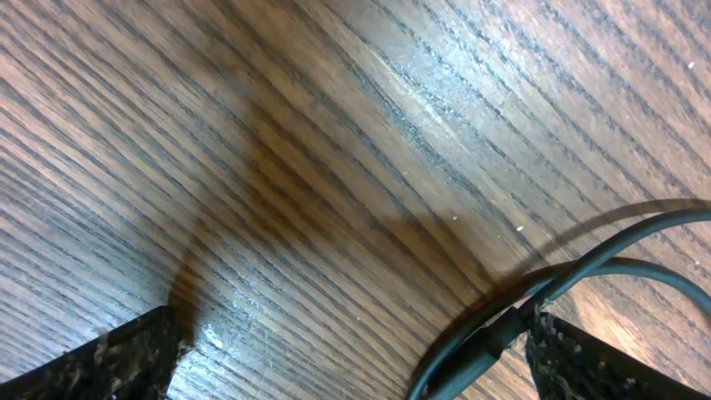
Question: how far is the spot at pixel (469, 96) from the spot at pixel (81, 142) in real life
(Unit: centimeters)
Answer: Approximately 9 centimeters.

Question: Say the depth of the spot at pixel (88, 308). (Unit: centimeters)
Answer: Approximately 9 centimeters.

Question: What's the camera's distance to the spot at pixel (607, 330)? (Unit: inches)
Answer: Approximately 4 inches.

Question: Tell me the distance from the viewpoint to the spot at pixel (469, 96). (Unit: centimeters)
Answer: Approximately 9 centimeters.

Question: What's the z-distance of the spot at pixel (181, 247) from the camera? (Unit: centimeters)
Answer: Approximately 9 centimeters.

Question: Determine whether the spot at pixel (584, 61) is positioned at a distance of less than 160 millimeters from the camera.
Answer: Yes.

